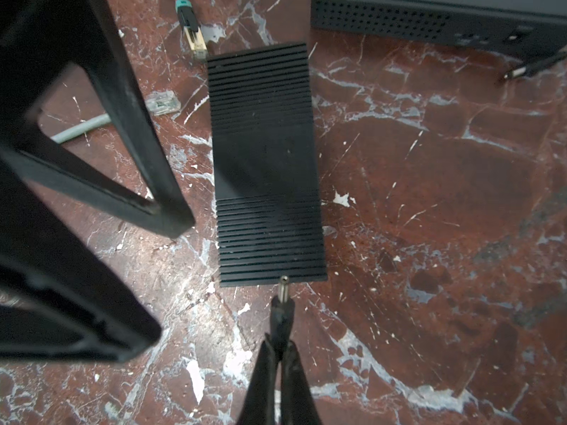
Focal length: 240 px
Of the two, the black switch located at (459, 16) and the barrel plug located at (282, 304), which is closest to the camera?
barrel plug
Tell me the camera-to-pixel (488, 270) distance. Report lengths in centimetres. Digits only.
15.8
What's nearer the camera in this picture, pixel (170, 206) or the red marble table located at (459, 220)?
pixel (170, 206)
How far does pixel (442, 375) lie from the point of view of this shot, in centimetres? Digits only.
15.6
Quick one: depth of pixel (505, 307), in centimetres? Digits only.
15.6
